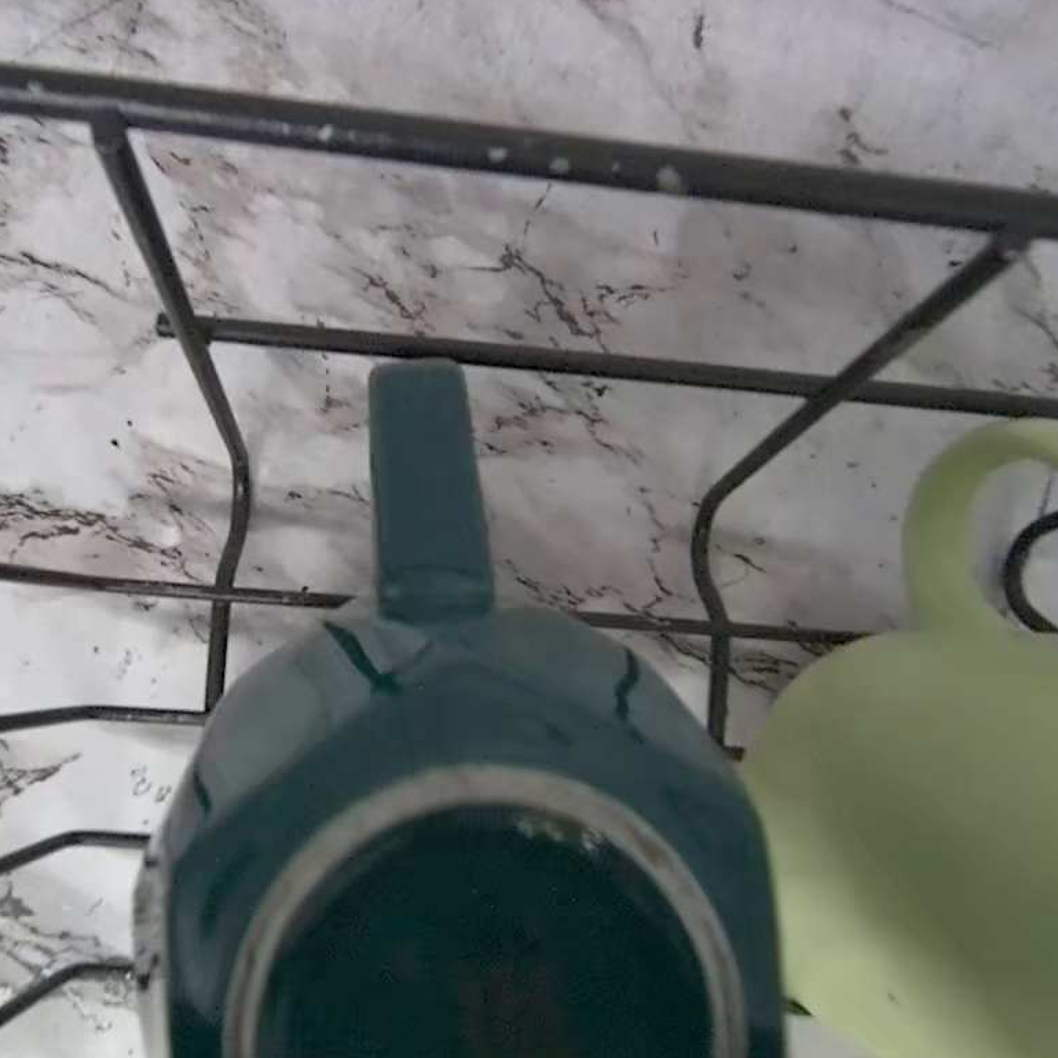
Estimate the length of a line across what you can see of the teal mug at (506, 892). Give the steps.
Physical size ≈ 6.1 cm
Opposite edges: (199, 747), (782, 1023)
Size in pixels = sqrt((782 - 199)^2 + (1023 - 747)^2) = 645 px
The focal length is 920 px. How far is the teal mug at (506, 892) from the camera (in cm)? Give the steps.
Depth = focal length * physical size / size in pixels = 920 * 6.1 / 645 = 8.7 cm
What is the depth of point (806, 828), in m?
0.17
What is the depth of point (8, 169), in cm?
21.7
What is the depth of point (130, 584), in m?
0.21
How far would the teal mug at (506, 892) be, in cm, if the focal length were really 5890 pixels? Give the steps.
Depth = focal length * physical size / size in pixels = 5890 * 6.1 / 645 = 55.7 cm
